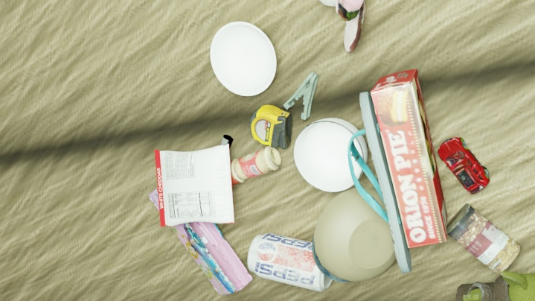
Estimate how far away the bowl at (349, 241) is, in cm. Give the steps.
Edges: (354, 188), (354, 282)
Real size ≈ 14.5 cm
Size in the image = 282 - 188 = 94 px
Focal length ≈ 680 px
Depth = focal length * real size / size in the image = 680 * 14.5 / 94 = 104.9 cm
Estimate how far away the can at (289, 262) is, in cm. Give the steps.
Edges: (247, 260), (332, 280)
Real size ≈ 14.7 cm
Size in the image = sqrt((332 - 247)^2 + (280 - 260)^2) = 87 px
Depth = focal length * real size / size in the image = 680 * 14.7 / 87 = 114.9 cm
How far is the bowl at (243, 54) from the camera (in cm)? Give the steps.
Edges: (243, 21), (243, 96)
Real size ≈ 11.5 cm
Size in the image = 96 - 21 = 75 px
Depth = focal length * real size / size in the image = 680 * 11.5 / 75 = 104.3 cm
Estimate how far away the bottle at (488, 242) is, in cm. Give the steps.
Edges: (453, 216), (512, 263)
Real size ≈ 11.3 cm
Size in the image = sqrt((512 - 453)^2 + (263 - 216)^2) = 75 px
Depth = focal length * real size / size in the image = 680 * 11.3 / 75 = 102.5 cm
